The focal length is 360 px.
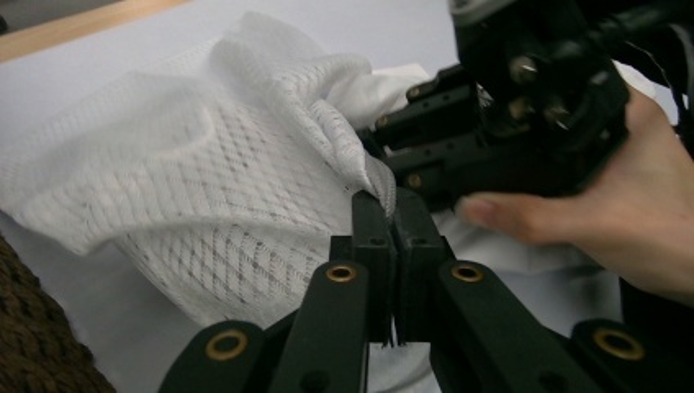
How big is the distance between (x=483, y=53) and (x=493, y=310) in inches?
3.06

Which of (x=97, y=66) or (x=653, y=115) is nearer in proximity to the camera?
(x=653, y=115)

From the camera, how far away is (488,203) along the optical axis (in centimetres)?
13.6

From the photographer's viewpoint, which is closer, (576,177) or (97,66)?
(576,177)

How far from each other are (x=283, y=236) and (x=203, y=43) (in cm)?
28.5

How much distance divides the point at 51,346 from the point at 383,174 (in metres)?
0.161

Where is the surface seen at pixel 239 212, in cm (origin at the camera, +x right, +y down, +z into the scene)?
(-3.7, 0.5, 12.1)

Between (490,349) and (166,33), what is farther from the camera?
(166,33)

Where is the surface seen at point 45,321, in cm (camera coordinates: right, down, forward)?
(-14.0, 5.8, 16.4)

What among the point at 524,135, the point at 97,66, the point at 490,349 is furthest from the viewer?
the point at 97,66

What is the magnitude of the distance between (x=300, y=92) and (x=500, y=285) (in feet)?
0.371

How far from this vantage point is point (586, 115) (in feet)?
0.352

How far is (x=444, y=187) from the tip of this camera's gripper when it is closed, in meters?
0.044

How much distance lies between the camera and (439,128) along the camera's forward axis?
16.8 centimetres

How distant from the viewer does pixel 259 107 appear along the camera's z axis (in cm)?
15.5

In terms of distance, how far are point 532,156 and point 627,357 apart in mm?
84

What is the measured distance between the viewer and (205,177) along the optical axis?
0.428 feet

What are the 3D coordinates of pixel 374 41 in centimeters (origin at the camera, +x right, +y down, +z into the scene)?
(2.7, -16.0, 36.5)

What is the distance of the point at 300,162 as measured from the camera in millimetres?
135

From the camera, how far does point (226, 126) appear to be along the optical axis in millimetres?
145

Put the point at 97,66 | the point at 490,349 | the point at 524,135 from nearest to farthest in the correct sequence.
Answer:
the point at 490,349, the point at 524,135, the point at 97,66

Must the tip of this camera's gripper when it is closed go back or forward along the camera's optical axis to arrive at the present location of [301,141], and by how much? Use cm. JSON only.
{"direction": "forward", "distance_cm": 2.3}

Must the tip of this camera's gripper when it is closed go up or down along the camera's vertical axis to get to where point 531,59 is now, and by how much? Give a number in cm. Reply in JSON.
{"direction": "up", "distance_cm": 4.5}

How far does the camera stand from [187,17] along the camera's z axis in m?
0.371

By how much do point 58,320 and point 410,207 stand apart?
0.607 ft

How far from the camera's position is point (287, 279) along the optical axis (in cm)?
12.3

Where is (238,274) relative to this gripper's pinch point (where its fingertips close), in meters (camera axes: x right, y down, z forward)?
(-0.048, 0.020, 0.012)
